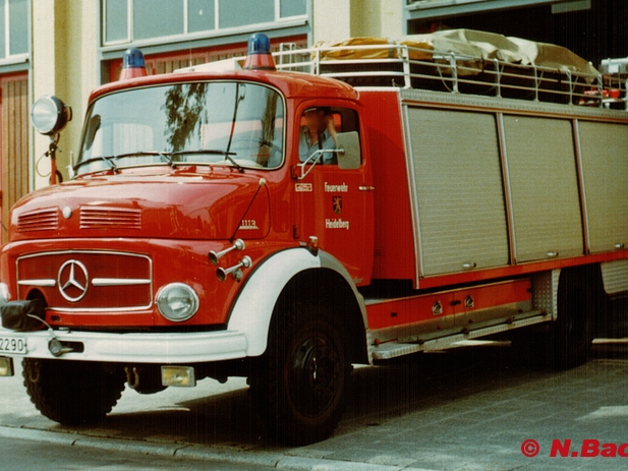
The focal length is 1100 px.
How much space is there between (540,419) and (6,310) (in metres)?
3.94

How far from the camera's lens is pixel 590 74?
38.9ft

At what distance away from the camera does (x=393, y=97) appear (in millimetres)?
8665

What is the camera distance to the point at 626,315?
16313 mm

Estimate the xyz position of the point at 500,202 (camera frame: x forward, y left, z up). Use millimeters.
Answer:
(9927, -1684, 294)

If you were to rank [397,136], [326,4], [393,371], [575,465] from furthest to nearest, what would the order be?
[326,4] → [393,371] → [397,136] → [575,465]

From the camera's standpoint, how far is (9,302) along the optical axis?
743 centimetres

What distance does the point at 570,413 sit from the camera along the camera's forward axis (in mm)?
8430

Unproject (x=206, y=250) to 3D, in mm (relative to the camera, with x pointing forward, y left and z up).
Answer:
(7021, 690, -98)

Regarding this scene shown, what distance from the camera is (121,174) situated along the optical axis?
7741 mm

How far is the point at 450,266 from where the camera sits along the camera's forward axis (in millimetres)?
9066

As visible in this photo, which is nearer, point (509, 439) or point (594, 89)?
point (509, 439)

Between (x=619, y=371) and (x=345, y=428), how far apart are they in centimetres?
388

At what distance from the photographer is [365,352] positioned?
8.03 meters

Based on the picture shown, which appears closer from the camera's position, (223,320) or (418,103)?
(223,320)

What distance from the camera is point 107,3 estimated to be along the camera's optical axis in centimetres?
1600

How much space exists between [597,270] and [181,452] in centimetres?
583

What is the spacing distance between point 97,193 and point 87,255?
0.43 meters

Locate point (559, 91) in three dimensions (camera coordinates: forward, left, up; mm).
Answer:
(11515, -2571, 1515)

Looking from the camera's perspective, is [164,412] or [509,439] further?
[164,412]

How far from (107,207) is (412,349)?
106 inches

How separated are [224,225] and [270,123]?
0.96m

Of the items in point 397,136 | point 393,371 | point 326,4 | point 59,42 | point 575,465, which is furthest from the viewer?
point 59,42
